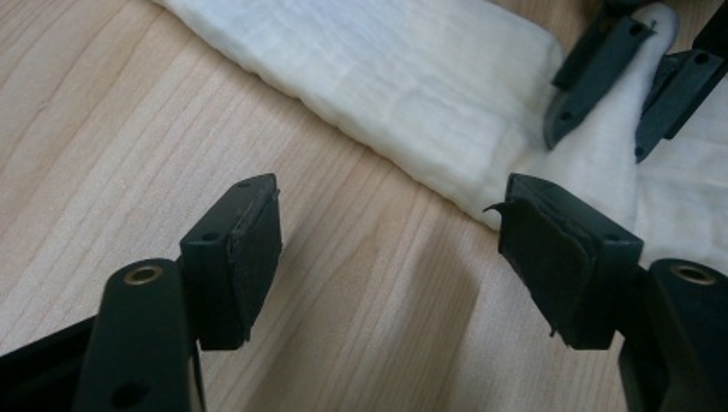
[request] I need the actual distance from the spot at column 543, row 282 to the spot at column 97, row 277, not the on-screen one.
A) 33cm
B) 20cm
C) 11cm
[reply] C) 11cm
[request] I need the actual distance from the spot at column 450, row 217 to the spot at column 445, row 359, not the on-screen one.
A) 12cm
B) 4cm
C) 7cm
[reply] B) 4cm
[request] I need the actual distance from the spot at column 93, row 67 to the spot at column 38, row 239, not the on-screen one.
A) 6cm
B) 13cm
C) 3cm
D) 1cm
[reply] A) 6cm
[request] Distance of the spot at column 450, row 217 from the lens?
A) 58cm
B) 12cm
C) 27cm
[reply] B) 12cm
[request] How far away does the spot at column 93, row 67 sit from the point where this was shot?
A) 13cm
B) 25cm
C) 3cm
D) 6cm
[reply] A) 13cm
